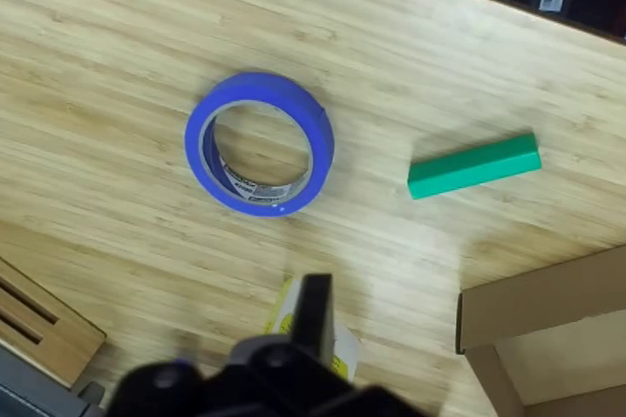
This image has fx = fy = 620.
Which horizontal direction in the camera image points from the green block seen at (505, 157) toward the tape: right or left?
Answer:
left
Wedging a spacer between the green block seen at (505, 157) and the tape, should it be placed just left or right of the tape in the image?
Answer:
right
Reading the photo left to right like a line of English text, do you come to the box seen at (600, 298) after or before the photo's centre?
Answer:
after
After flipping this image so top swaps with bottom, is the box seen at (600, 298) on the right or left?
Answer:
right
